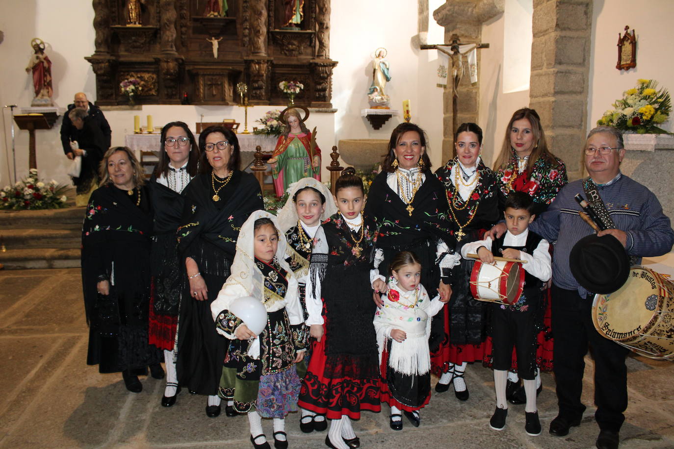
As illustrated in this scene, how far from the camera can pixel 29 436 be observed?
304 centimetres

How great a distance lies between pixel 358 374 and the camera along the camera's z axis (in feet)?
9.61

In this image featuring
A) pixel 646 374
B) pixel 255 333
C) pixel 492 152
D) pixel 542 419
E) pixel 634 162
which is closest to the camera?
pixel 255 333

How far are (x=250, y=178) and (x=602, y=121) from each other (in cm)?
362

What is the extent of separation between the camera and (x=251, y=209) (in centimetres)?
315

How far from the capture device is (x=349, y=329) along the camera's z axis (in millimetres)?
2920

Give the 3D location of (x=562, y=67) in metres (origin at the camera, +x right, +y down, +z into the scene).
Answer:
(2.52, -1.75, 5.85)

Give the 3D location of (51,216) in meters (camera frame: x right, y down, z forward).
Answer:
(-4.27, -0.11, 7.84)

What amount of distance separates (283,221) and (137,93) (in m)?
8.09

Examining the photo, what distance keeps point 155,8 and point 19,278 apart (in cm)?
596

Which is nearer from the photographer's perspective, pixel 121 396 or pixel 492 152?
pixel 121 396

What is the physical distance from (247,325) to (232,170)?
1.05m

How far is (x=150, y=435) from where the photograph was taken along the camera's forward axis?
3039mm

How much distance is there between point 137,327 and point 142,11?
8.49m

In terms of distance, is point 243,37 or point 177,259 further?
point 243,37

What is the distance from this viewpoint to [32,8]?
997cm

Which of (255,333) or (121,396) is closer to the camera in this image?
(255,333)

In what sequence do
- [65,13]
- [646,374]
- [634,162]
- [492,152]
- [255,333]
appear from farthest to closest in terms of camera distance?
[65,13], [492,152], [634,162], [646,374], [255,333]

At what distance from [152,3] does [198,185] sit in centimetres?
831

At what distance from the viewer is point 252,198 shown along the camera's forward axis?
3154mm

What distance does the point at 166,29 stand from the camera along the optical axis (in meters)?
9.88

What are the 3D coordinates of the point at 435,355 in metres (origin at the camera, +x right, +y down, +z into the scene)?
(0.64, 0.85, 3.40)

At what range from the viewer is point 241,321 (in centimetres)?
265
